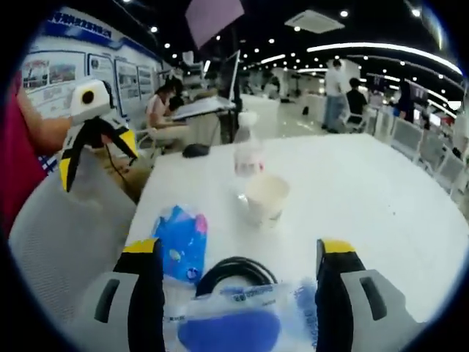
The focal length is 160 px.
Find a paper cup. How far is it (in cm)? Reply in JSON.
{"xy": [267, 191], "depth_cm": 22.8}
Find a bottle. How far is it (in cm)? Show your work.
Pixel: (248, 146)
Edge pixels: (235, 153), (262, 152)
Apparent span = sqrt((262 - 235)^2 + (153 - 152)^2) = 27 px
True span ≈ 4.8 cm
Distance = focal length * true span / apparent span = 160 * 4.8 / 27 = 28.4 cm
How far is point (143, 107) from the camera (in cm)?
288.2
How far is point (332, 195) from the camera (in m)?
0.314
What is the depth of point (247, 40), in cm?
361.2
